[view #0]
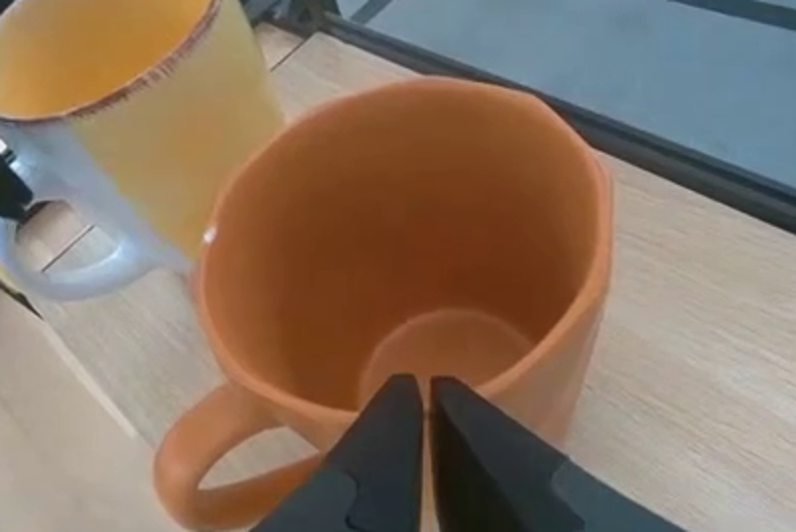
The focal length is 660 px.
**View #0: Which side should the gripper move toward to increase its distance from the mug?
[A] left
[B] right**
[B] right

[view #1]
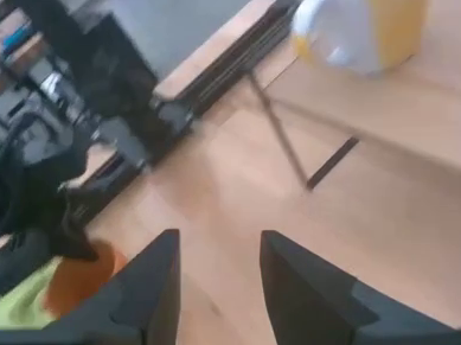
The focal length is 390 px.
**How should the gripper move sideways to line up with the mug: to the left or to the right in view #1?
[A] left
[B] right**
[B] right

